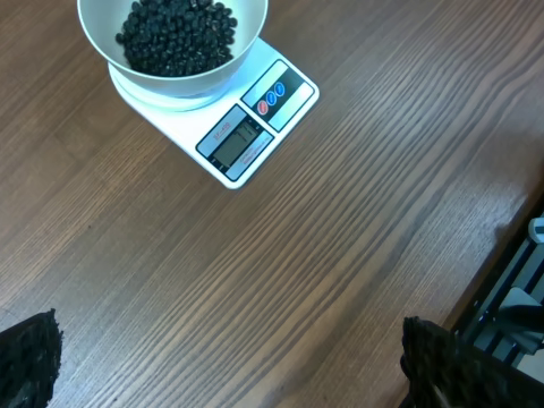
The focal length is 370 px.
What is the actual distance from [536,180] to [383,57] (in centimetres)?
22.1

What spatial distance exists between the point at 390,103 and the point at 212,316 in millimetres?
307

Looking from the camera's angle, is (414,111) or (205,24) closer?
(205,24)

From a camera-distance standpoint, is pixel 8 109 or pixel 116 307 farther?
pixel 8 109

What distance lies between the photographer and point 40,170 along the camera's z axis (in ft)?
1.206

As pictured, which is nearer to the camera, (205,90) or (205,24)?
(205,90)

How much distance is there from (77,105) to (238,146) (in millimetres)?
186

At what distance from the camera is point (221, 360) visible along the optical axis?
353 millimetres

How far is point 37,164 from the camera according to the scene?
1.210 ft

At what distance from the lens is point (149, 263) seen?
363 mm

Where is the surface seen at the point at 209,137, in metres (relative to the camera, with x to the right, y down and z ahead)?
(-0.065, -0.068, 0.376)

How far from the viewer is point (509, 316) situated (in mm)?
381

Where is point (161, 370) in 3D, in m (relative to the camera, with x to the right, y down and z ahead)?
(-0.106, 0.160, 0.344)

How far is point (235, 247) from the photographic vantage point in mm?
377

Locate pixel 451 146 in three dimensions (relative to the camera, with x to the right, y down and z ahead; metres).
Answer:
(0.201, -0.064, 0.432)

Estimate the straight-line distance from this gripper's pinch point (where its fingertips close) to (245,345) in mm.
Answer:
285

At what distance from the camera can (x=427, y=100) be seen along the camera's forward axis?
44.1 centimetres

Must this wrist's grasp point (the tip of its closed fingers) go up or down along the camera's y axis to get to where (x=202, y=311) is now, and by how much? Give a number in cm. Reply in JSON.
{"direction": "down", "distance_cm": 7.2}

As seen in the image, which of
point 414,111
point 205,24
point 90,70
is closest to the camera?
point 205,24

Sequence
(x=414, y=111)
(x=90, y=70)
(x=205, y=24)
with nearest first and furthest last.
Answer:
(x=205, y=24), (x=90, y=70), (x=414, y=111)

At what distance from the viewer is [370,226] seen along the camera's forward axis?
0.401m

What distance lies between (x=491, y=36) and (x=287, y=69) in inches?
10.43

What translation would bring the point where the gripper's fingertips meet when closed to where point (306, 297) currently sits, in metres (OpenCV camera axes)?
(0.044, 0.061, 0.282)

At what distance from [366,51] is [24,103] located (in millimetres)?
395

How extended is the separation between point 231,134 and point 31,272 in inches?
9.69

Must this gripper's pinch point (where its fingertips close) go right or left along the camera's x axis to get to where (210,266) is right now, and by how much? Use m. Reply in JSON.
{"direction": "left", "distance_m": 0.054}

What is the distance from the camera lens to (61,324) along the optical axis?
0.340 meters
